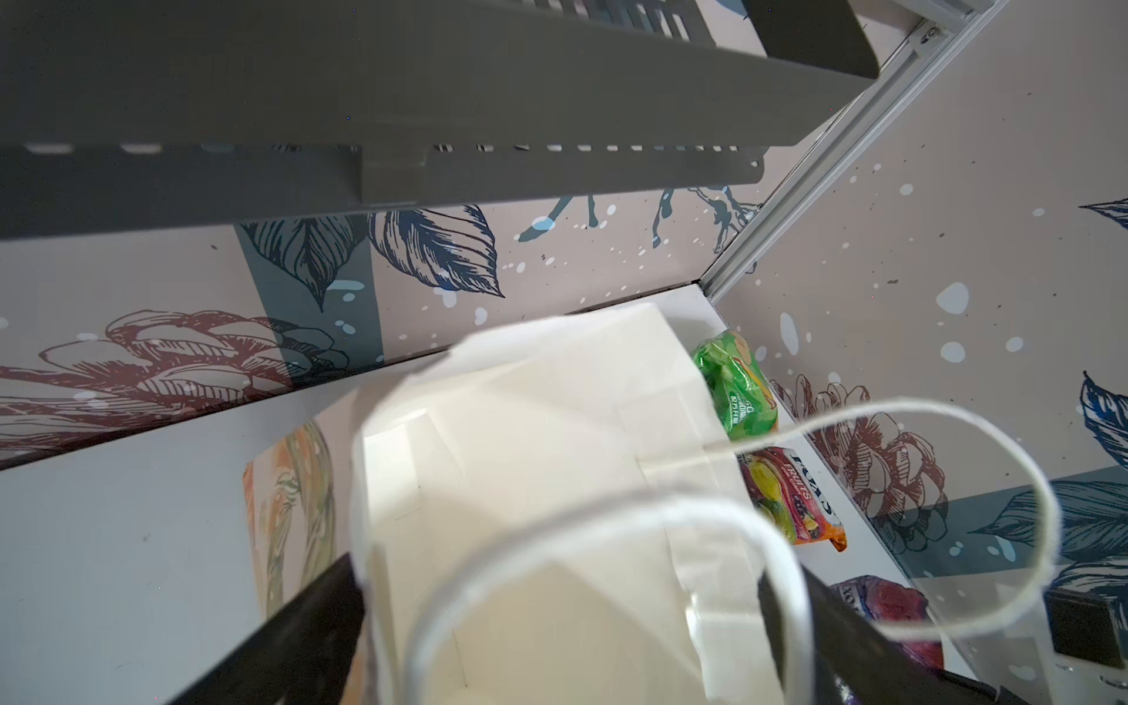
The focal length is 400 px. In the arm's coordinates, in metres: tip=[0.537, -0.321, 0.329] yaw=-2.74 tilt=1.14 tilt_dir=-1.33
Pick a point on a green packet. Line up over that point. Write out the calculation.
Green packet: pixel (742, 398)
Spot straight below the gripper: (431, 641)
Error right in the image ≈ 0.296 m
Error up in the image ≈ 0.210 m
Image right, in the arm's axes = (cos(yaw), sin(yaw)) = (cos(-2.74), sin(-2.74)) = (-0.920, -0.391)
Image up, in the arm's axes = (-sin(yaw), cos(yaw)) = (0.391, -0.920)
Move = error right × image right + error up × image up = 0.296 × (-0.920, -0.391) + 0.210 × (0.391, -0.920) = (-0.190, -0.309) m
New position = tip + move = (0.537, -0.321) + (-0.190, -0.309) = (0.347, -0.630) m
Length of the move = √((-0.190)² + (-0.309)²) = 0.363 m
Lined up before moving (within 0.02 m)? 0.363 ≥ 0.02, so no
